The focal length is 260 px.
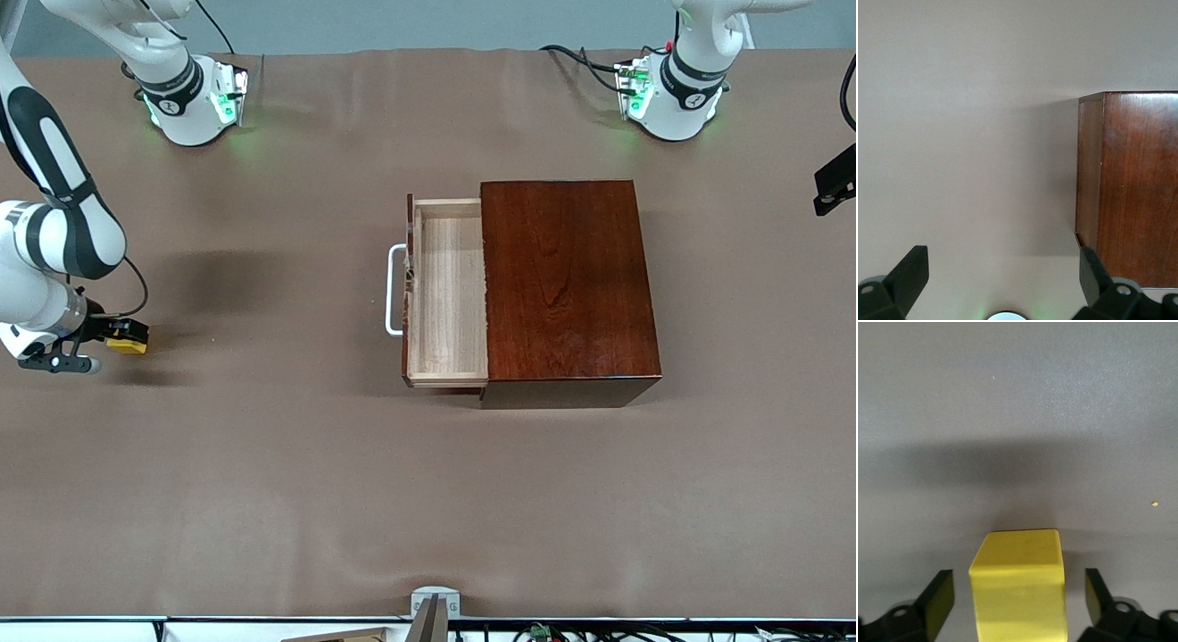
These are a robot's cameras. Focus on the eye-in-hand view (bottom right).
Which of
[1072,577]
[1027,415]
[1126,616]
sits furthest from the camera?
[1072,577]

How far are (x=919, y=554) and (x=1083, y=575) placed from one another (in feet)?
0.387

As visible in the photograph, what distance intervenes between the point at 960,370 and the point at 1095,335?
0.082 m

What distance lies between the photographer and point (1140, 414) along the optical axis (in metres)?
0.153

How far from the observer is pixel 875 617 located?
8.03 inches

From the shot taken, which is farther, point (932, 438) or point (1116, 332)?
point (932, 438)

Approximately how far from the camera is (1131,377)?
149 millimetres

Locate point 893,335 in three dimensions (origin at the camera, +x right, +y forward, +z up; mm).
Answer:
(-74, 158, 88)

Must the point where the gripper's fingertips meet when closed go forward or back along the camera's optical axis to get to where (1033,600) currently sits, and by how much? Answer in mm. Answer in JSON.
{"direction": "back", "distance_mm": 29}

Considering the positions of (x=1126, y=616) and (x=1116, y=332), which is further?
(x=1116, y=332)

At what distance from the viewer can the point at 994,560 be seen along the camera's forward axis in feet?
0.468

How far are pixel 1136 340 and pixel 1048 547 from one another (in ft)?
0.431

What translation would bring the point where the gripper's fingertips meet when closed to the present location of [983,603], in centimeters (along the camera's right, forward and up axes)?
(-1.9, -2.6, -0.4)

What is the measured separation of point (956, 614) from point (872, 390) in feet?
0.544

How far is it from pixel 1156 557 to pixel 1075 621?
76 millimetres

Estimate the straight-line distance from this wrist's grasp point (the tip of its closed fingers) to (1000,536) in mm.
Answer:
28

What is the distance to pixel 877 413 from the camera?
170 millimetres

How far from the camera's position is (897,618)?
0.107 m

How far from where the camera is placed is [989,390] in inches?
6.28

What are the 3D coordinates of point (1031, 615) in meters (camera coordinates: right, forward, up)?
(0.007, 0.137, -0.071)

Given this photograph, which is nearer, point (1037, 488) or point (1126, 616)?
point (1126, 616)

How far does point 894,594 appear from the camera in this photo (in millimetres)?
198

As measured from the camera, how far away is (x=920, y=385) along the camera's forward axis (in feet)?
0.535

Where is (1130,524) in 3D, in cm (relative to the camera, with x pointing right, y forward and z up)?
(7.6, 16.8, -2.9)

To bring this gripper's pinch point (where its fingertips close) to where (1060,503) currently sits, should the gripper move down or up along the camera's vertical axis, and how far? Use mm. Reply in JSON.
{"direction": "up", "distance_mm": 46}

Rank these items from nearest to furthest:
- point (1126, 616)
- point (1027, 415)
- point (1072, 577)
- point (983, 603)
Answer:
point (1126, 616), point (983, 603), point (1027, 415), point (1072, 577)

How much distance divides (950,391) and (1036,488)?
0.081 metres
